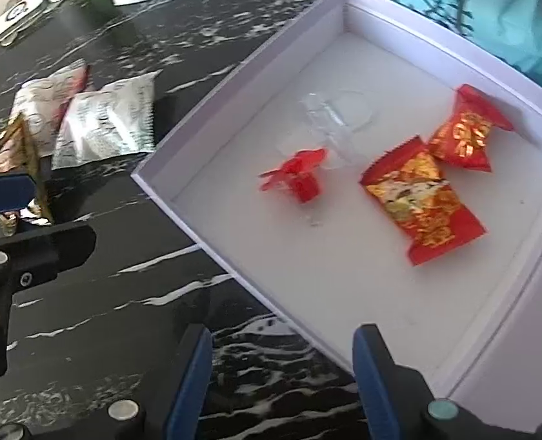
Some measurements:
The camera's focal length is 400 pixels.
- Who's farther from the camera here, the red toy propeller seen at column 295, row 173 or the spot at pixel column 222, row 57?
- The spot at pixel column 222, row 57 is further.
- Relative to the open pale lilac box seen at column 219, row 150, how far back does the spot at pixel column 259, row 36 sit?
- The spot at pixel column 259, row 36 is farther by 4.7 centimeters.
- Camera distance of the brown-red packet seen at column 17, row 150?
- Depth: 27.7 centimeters.
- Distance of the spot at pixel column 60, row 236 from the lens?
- The depth is 12.9 centimeters.
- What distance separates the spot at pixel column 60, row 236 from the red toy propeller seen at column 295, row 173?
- It's about 16.0 centimeters.
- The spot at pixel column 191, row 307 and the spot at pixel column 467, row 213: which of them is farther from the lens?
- The spot at pixel column 191, row 307 is farther.
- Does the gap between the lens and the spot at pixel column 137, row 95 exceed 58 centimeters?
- nope
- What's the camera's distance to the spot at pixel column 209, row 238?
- The depth is 27.2 centimeters.
